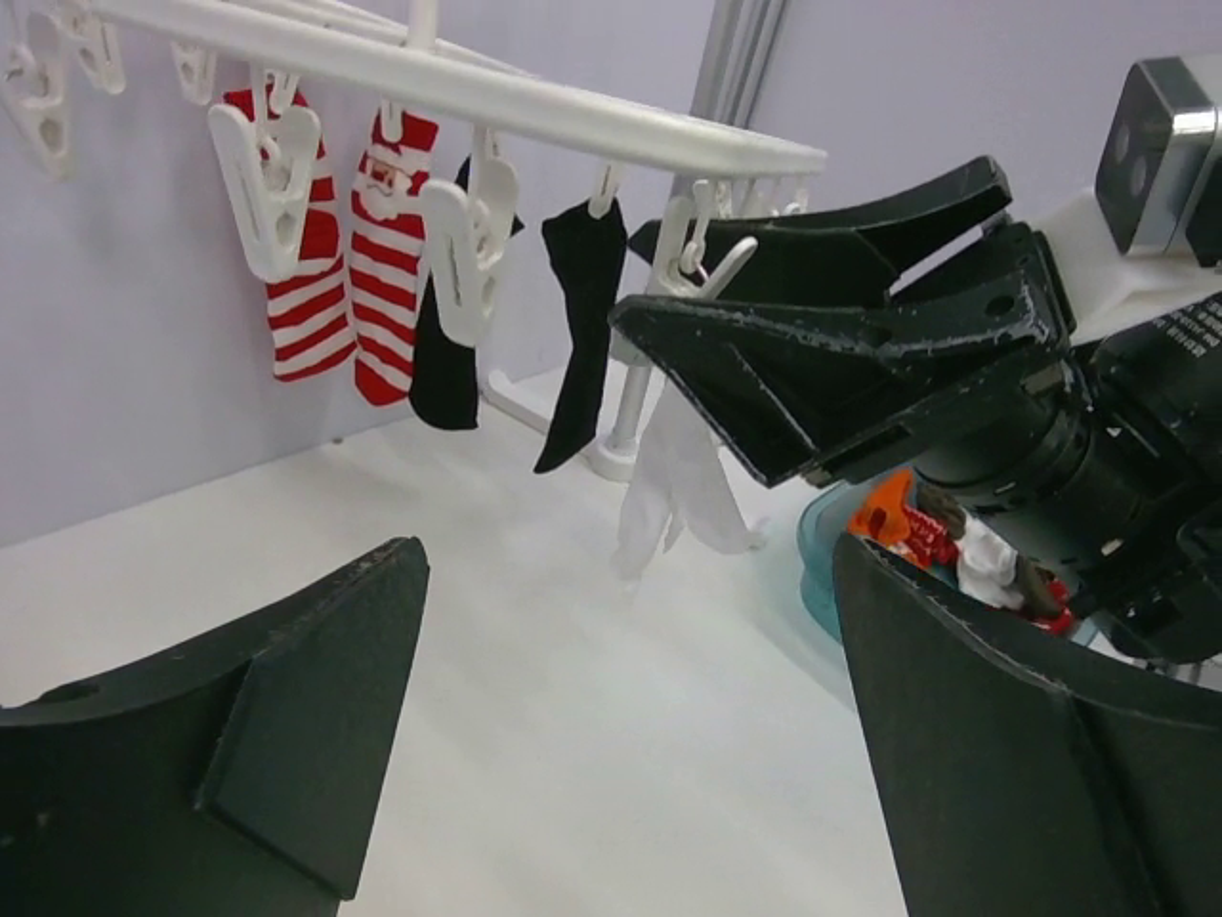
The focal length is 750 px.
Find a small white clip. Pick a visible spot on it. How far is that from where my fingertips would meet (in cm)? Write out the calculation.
Where the fingertips would meet: at (625, 555), depth ≈ 14.9 cm
Small white clip: at (468, 224), depth ≈ 21.4 cm
Forward = object depth − fingertip depth = 21.4 − 14.9 = 6.5 cm
Right of the fingertips ≈ -4.5 cm
Down from the fingertips ≈ -8.7 cm
Distance = √(forward² + right² + down²) = √(6.5² + (-4.5)² + (-8.7)²) = 11.8 cm
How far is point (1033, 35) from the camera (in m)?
0.719
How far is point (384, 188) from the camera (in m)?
0.574
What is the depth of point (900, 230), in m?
0.248
